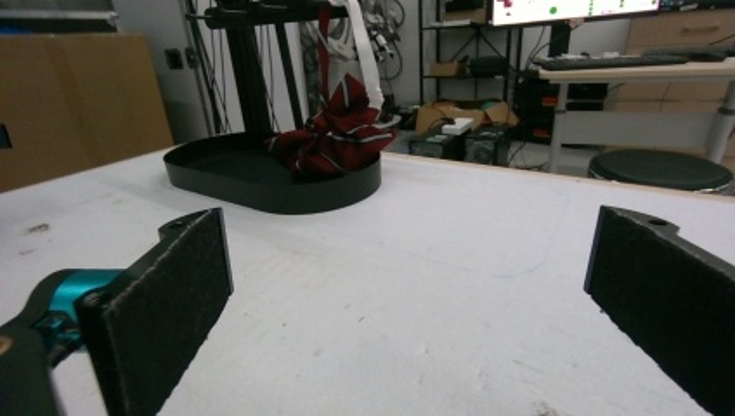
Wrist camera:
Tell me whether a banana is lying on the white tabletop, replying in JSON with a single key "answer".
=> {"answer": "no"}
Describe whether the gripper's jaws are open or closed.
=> The gripper's jaws are wide open.
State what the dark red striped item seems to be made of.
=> It seems to be made of fabric.
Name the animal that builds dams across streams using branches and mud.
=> The beaver builds dams across streams using branches and mud.
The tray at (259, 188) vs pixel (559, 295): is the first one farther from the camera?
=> Yes.
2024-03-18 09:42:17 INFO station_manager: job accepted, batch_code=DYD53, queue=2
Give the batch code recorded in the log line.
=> The batch code is DYD53.
